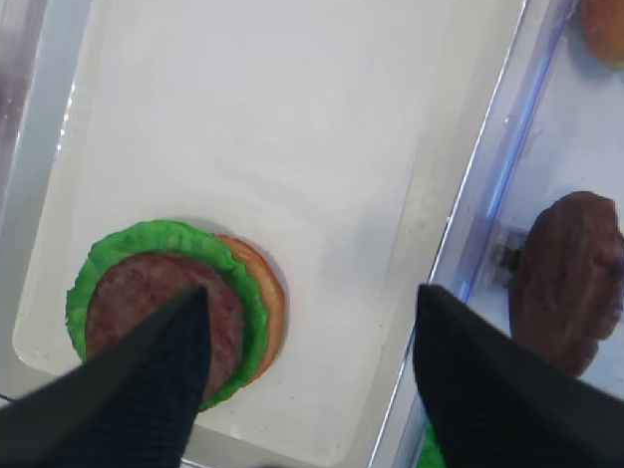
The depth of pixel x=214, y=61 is 29.1 cm.
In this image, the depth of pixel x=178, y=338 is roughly 9.7 cm.
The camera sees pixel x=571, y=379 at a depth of 7.8 cm.
